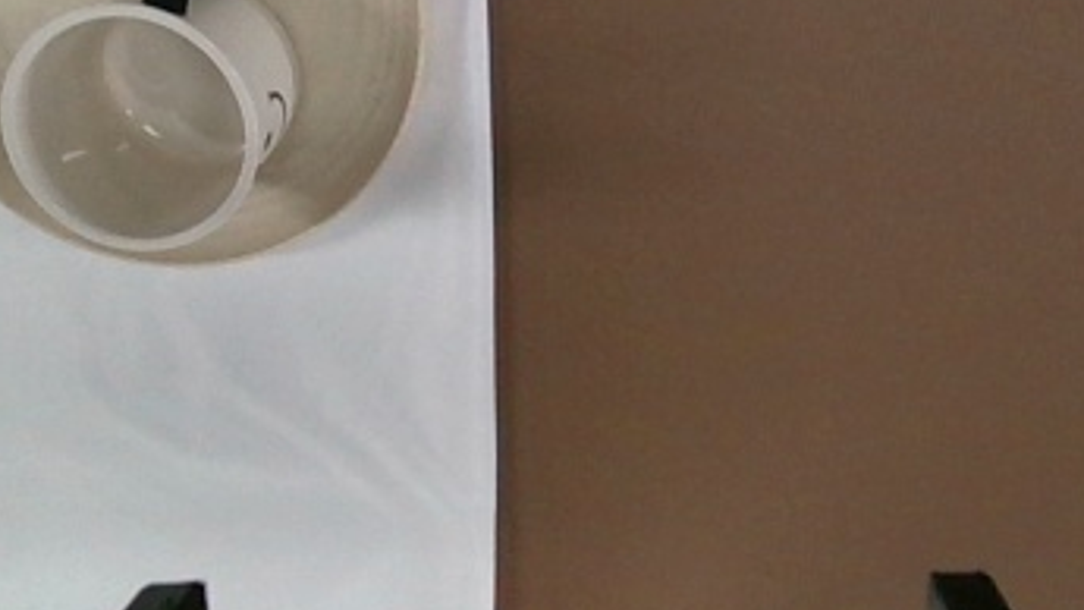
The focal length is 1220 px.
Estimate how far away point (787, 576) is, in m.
0.622
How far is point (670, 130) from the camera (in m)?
0.551
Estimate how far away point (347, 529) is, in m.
0.608
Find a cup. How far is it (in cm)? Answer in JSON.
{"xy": [146, 111], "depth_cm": 54.1}
